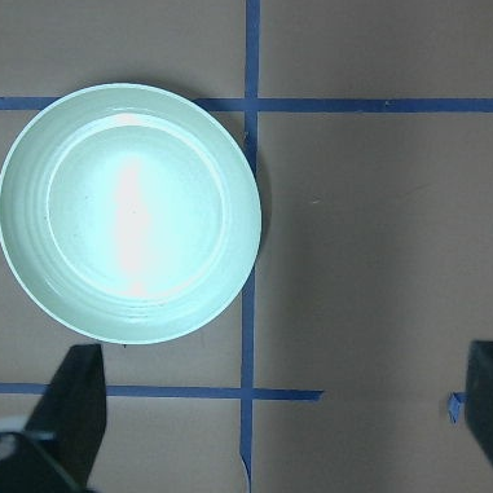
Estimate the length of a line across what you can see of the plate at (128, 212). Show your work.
Actual span: about 19.7 cm
Opposite edges: (128, 84), (128, 343)
Span in pixels = 343 - 84 = 259 px
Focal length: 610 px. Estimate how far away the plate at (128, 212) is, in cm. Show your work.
Distance from the camera = focal length * actual span / span in pixels = 610 * 19.7 / 259 = 46.4 cm
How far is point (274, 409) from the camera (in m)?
0.502
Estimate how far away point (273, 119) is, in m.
0.450
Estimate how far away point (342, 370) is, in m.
0.492
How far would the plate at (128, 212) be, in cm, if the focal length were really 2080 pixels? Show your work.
Distance from the camera = focal length * actual span / span in pixels = 2080 * 19.7 / 259 = 158.2 cm
